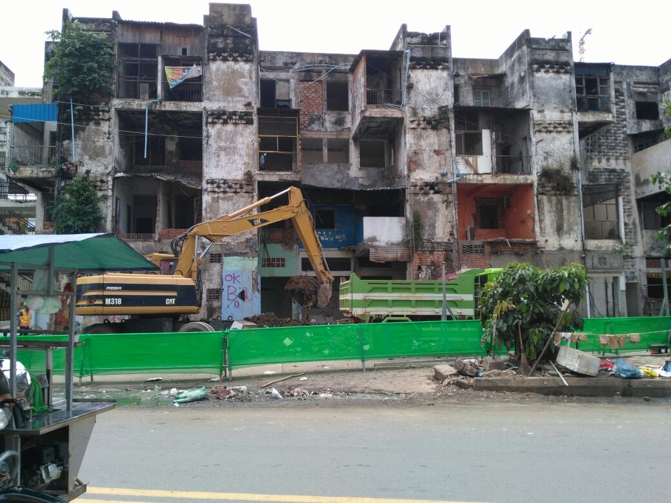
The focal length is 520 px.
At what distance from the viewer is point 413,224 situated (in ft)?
79.9

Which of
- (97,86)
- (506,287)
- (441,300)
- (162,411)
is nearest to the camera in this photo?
(162,411)

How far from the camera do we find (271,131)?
82.1 feet

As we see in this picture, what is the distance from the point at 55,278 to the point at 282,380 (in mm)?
7592

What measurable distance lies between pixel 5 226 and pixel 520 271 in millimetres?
30373

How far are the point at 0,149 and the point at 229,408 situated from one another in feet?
97.2

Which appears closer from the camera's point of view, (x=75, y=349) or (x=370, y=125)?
(x=75, y=349)

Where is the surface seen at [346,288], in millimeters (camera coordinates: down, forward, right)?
(1191, 16750, 362)

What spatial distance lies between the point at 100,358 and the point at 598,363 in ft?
33.2

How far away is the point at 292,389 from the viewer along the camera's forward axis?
1033cm

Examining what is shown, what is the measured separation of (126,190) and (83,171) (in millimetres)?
2430

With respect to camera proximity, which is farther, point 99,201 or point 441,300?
point 99,201

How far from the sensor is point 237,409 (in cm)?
895

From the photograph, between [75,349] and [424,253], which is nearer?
[75,349]

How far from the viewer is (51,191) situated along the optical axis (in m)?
24.9

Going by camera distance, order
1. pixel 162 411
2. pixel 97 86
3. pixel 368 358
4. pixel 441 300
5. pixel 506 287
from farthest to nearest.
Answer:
pixel 97 86 > pixel 441 300 > pixel 368 358 > pixel 506 287 > pixel 162 411

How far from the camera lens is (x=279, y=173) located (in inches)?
950

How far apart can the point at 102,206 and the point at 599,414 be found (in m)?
21.4

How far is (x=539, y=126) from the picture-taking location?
2550 cm

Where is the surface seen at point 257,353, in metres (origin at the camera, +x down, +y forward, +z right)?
(2.29, 11.70, -1.76)

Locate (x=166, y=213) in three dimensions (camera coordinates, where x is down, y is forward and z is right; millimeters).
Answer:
(-1926, 26188, -8465)

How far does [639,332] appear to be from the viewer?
47.9 ft

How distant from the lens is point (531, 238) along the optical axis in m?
24.9
